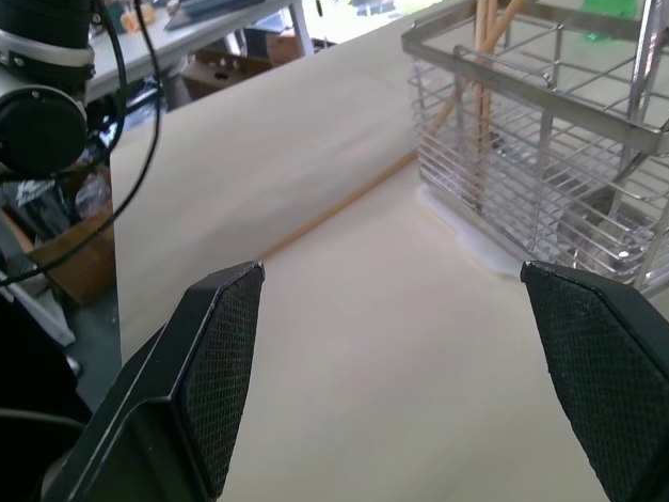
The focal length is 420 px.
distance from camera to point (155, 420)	56 mm
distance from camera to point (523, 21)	283 mm
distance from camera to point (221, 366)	71 mm
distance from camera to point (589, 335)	74 mm
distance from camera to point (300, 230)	381 mm
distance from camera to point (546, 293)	89 mm
